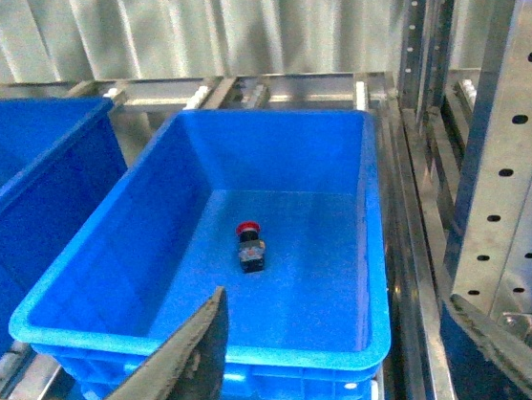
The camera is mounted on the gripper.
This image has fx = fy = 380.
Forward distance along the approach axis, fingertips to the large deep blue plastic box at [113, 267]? Roughly 29.6 centimetres ahead of the tips.
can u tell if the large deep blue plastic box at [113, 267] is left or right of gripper Left!
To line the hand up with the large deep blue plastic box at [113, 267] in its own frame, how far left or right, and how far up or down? The gripper should go 23.9 centimetres to the left and 21.0 centimetres down.
